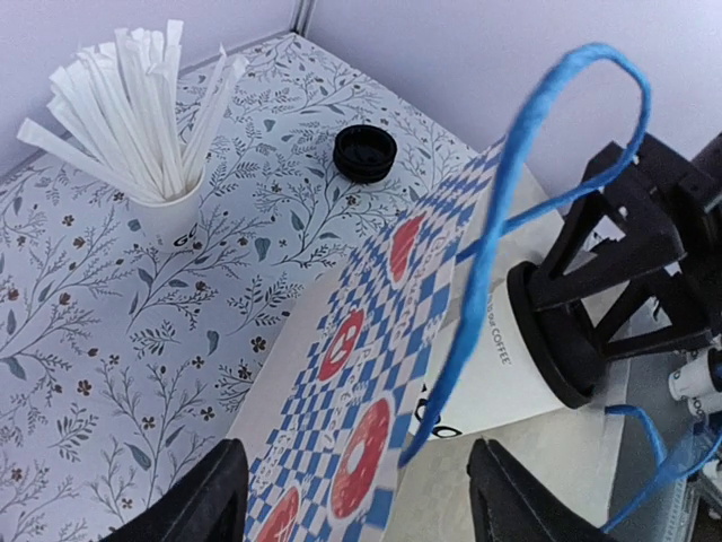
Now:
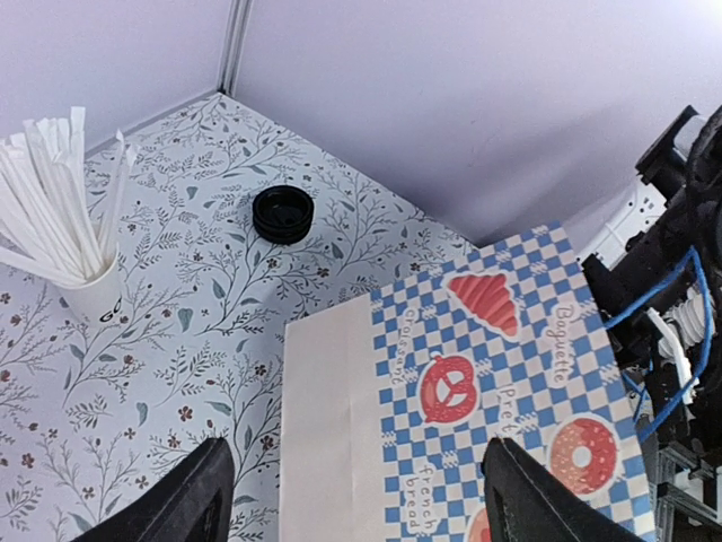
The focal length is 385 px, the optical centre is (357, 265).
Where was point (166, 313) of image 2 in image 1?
[242, 241]
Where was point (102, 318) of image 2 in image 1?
[176, 242]
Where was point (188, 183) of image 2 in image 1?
[266, 116]
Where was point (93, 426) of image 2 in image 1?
[158, 353]
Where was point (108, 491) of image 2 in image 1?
[170, 422]
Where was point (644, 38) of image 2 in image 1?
out of view
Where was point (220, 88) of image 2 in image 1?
[293, 28]
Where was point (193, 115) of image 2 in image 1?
[268, 52]
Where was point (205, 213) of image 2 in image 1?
[284, 147]
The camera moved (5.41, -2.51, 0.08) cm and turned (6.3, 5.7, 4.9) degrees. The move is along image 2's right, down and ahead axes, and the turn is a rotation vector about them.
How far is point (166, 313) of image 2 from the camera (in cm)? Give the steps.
Match in image 1: (242, 241)
Lens distortion: too large to triangulate
Depth ≈ 43.5 cm
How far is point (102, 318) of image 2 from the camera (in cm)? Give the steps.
Match in image 1: (176, 242)
Lens distortion: too large to triangulate
Depth ≈ 37.0 cm
